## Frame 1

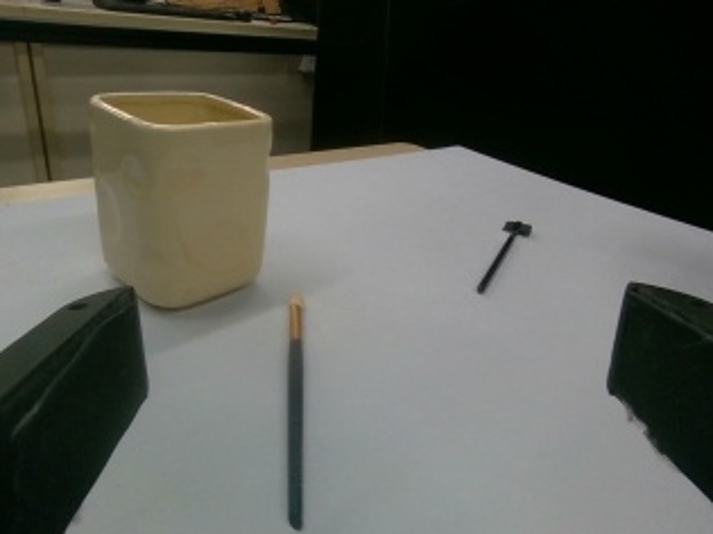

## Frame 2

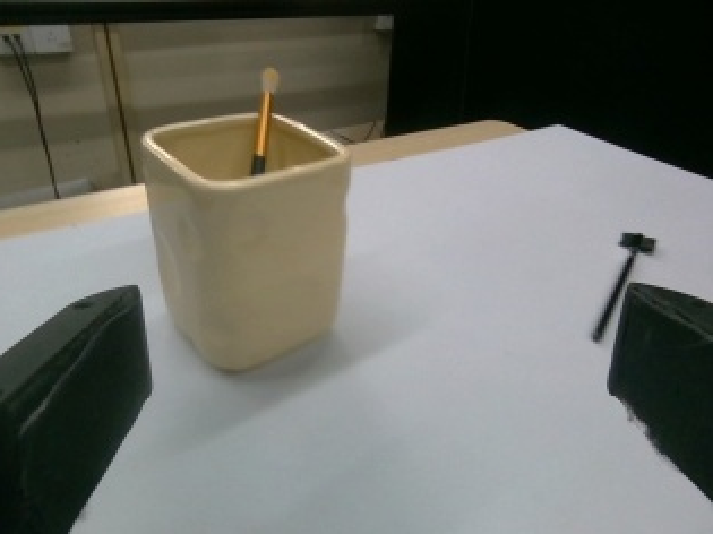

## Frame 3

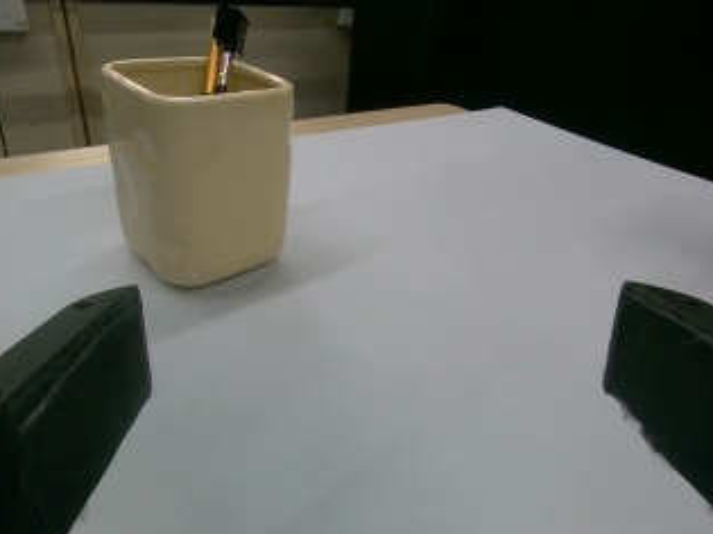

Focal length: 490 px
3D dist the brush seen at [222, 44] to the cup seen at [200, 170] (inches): 3.9
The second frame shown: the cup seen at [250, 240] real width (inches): 3.8
